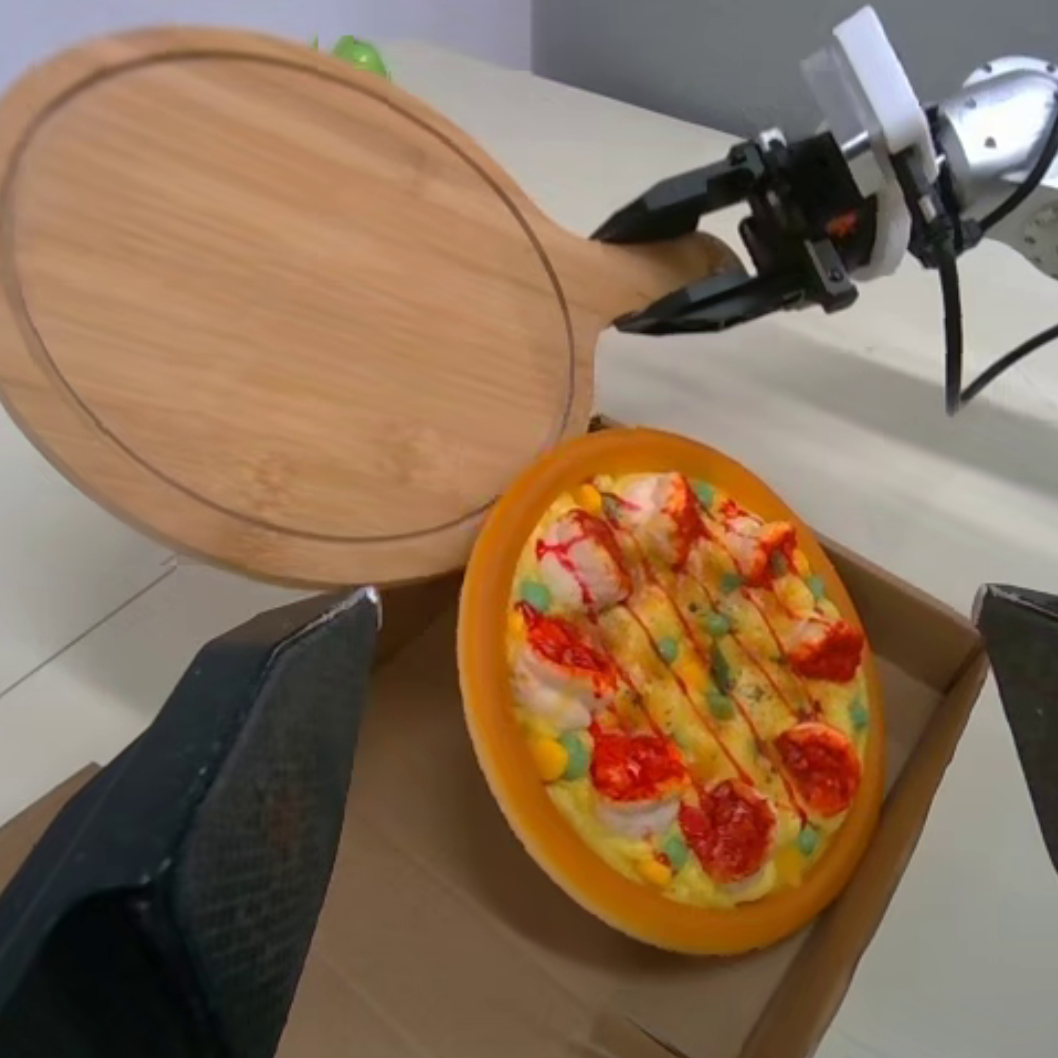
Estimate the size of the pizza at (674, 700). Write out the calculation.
True span ≈ 15.9 cm
Edges: (551, 454), (791, 934)
Span in pixels = √((791 - 551)² + (934 - 454)²) = 537 px
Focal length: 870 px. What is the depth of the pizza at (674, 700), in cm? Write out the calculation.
Depth = focal length × true span / span in pixels = 870 × 15.9 / 537 = 25.8 cm
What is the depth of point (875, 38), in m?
0.266
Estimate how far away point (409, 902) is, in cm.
26.7
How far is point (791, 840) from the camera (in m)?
0.263
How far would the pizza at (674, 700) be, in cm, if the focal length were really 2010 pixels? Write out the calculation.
Depth = focal length × true span / span in pixels = 2010 × 15.9 / 537 = 59.5 cm
